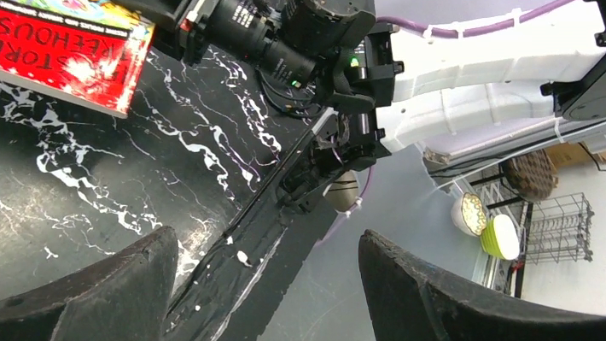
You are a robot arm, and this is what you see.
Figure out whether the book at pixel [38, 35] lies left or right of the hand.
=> left
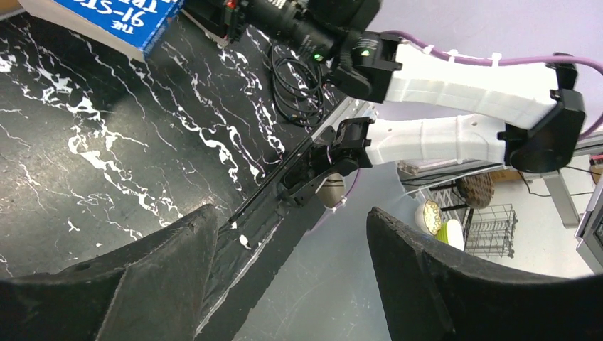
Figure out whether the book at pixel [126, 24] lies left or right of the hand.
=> left
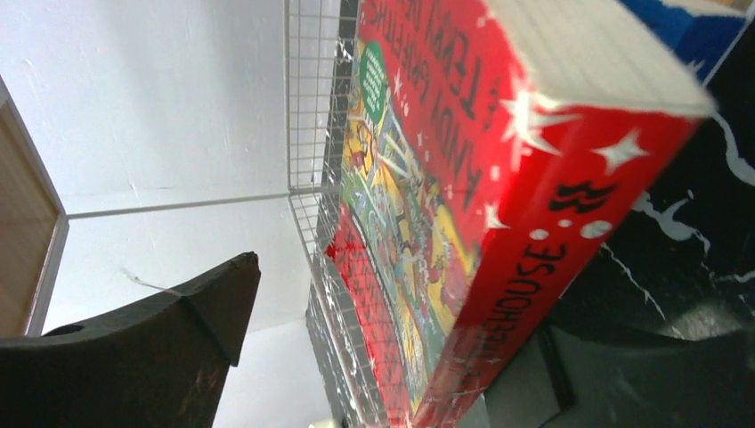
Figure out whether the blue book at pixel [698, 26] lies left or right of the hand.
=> right
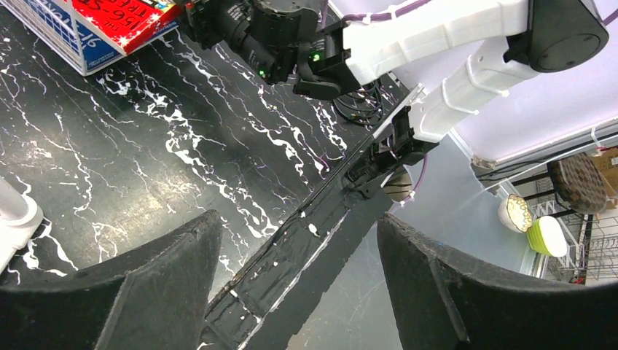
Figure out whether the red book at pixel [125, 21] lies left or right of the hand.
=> left
